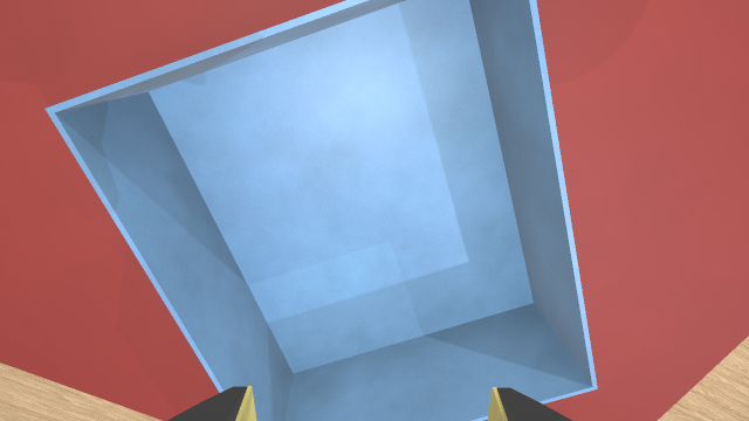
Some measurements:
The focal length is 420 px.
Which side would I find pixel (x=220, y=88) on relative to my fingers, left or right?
left

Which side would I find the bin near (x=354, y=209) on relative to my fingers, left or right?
left

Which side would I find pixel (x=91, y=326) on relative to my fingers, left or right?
left

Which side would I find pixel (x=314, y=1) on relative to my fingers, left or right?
left

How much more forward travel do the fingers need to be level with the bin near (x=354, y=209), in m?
0.139 m

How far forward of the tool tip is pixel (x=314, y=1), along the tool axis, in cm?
14.4 cm

